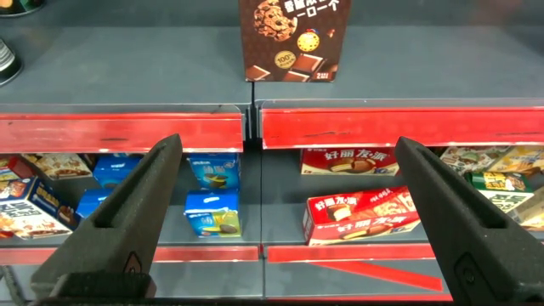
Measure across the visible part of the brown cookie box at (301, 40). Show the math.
True size ≈ 9.6 cm
Opposite edges: (242, 40), (342, 40)
Size in pixels = 342 − 242 = 100 px
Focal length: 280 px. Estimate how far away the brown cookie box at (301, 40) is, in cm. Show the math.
Depth = focal length × true size / size in pixels = 280 × 9.6 / 100 = 26.9 cm
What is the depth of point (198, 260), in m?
0.61
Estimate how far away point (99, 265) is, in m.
0.07
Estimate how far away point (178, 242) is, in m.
0.59
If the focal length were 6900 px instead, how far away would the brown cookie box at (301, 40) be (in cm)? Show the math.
Depth = focal length × true size / size in pixels = 6900 × 9.6 / 100 = 662.4 cm
